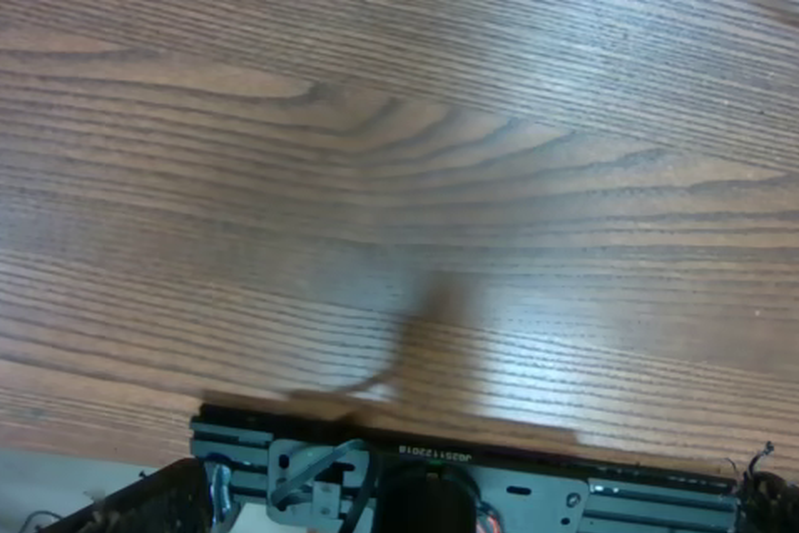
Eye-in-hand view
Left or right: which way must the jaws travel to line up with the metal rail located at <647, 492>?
right

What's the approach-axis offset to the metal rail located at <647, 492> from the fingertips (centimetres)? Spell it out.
twenty centimetres

